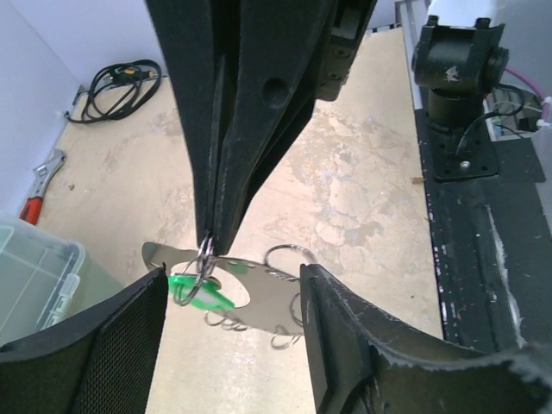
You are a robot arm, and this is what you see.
If I'm looking through this camera, how far away is point [535, 32]?
(1) 1653 mm
(2) 543 mm
(3) 947 mm
(4) 311 mm
(2) 543 mm
For this image, determine the depth of point [182, 333].
(1) 453 mm
(2) 96 mm
(3) 161 mm
(4) 270 mm
(1) 453 mm
Could you figure out which of point [111, 174] and point [103, 346] is farther away?
(1) point [103, 346]
(2) point [111, 174]
(2) point [111, 174]
Please tell me the depth of point [263, 232] as seen from the camera.
(1) 1097 mm
(2) 499 mm
(2) 499 mm
Which is more close to camera, point [13, 153] or point [352, 129]?
(1) point [13, 153]
(2) point [352, 129]
(2) point [352, 129]
Taking depth into account, what's the distance between point [535, 32] and point [263, 232]?
(1) 481 mm
(2) 273 mm
(1) 481 mm
